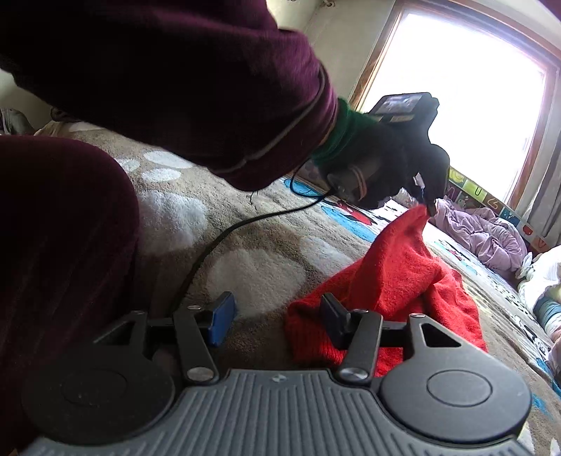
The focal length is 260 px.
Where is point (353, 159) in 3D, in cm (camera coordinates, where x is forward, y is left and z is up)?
(24.0, -7.4, 7.6)

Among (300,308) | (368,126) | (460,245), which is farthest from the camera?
(460,245)

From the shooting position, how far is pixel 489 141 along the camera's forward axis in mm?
1346

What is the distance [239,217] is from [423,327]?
189mm

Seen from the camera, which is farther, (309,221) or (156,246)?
(309,221)

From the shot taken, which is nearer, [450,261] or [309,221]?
[309,221]

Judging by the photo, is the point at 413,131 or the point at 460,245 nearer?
the point at 413,131

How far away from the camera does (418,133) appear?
0.243 metres

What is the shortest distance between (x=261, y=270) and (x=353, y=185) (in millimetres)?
132

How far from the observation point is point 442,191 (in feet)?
0.936

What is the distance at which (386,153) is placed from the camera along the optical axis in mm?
243

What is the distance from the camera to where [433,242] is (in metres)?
0.697

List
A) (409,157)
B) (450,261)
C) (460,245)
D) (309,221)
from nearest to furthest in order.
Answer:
(409,157) → (309,221) → (450,261) → (460,245)

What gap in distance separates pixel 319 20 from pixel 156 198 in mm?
2682

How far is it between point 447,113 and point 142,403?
2.184m

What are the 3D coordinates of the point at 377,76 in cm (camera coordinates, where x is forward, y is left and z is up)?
(174.9, -82.8, 133.0)

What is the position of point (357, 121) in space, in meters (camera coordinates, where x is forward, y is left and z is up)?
(0.221, -0.075, 0.109)

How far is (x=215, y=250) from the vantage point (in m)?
0.182

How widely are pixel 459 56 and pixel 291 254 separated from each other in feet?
7.650

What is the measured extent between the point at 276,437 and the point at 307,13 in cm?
279.3

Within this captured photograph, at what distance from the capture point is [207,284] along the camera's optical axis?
0.504 feet

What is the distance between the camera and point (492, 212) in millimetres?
1250

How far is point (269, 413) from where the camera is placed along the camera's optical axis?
0.141 feet
